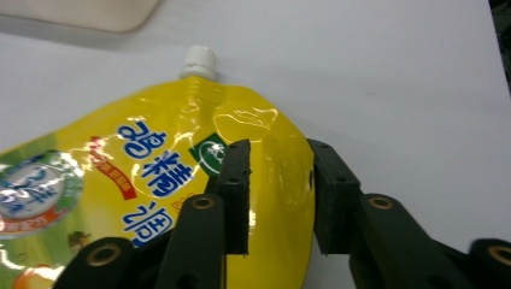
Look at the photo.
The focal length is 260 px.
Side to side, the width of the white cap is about 0.7 inches.
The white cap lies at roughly 6.1 inches from the camera.
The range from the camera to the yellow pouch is 5.0 inches.
